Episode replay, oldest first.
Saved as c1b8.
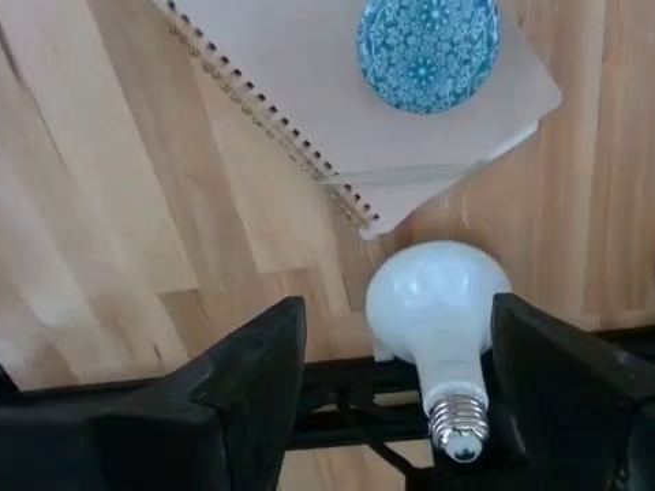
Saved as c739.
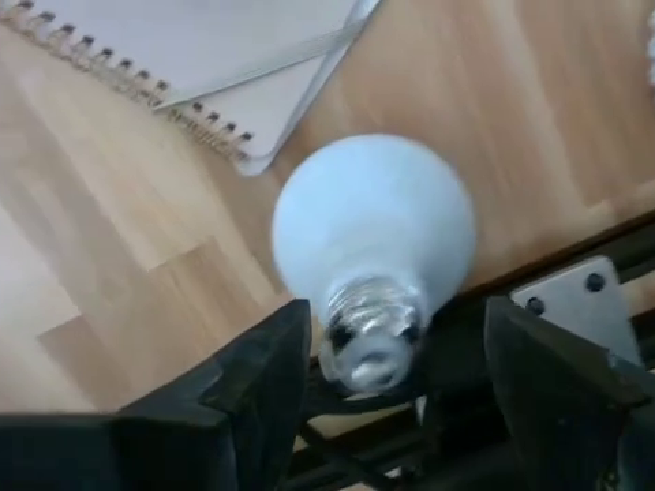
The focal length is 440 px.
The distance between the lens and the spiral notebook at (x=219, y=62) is 19.4 cm.
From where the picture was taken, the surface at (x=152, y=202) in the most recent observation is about 21.8 cm away.
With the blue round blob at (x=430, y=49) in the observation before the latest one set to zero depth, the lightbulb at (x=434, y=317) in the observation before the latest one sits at 7.2 cm.
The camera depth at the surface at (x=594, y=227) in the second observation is 21.1 cm.
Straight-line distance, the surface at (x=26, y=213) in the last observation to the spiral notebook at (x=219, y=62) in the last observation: 12.0 cm.
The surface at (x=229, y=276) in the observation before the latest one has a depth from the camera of 30.5 cm.
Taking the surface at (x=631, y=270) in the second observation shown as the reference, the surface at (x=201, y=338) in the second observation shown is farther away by 4.6 cm.
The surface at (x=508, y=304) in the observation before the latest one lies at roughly 9.6 cm from the camera.
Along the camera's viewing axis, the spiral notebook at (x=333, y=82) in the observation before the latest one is 23.5 cm out.
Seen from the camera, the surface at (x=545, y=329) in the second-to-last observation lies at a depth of 8.0 cm.
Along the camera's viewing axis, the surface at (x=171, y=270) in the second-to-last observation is 30.7 cm out.
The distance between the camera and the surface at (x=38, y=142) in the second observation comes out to 21.0 cm.
